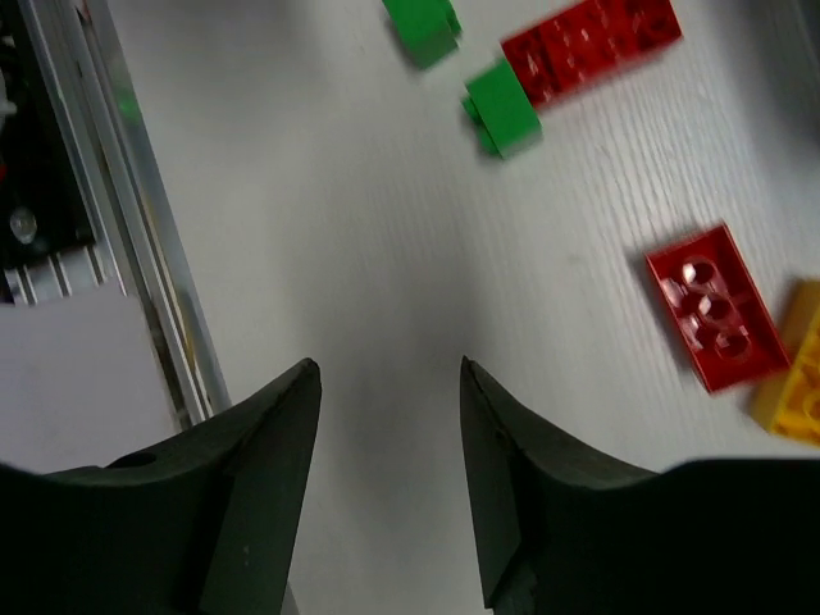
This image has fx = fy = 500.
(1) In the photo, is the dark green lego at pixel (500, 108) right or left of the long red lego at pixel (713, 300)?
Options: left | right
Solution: left
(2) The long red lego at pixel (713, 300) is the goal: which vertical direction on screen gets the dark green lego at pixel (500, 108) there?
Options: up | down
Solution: down
